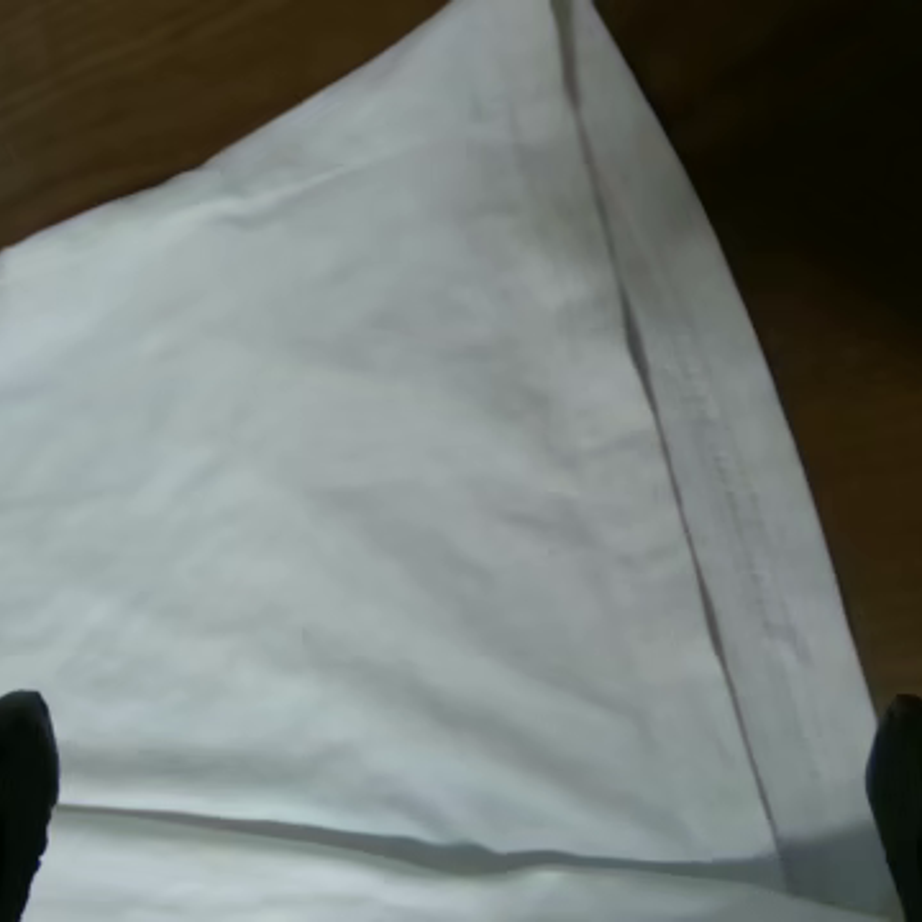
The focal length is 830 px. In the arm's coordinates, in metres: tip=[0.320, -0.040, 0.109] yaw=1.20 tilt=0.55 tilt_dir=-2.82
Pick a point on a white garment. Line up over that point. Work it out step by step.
White garment: at (224, 482)
Spot straight below the gripper: (635, 591)
Error right in the image ≈ -0.123 m
Error up in the image ≈ 0.025 m
Image right, in the arm's axes = (cos(yaw), sin(yaw)) = (cos(1.20), sin(1.20)) = (0.362, 0.932)
Image up, in the arm's axes = (-sin(yaw), cos(yaw)) = (-0.932, 0.362)
Move = error right × image right + error up × image up = -0.123 × (0.362, 0.932) + 0.025 × (-0.932, 0.362) = (-0.068, -0.106) m
Goal = tip + move = (0.320, -0.040) + (-0.068, -0.106) = (0.252, -0.146) m
Distance to move = √((-0.068)² + (-0.106)²) = 0.126 m
Already lined up (within 0.02 m)? 0.126 ≥ 0.02, so no
